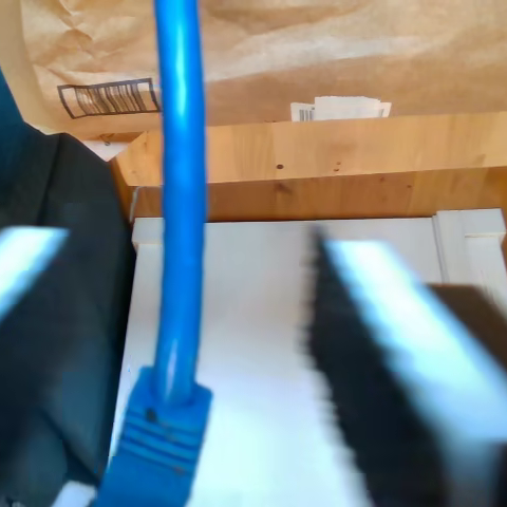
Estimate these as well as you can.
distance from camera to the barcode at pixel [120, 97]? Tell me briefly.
Roughly 47.2 cm.

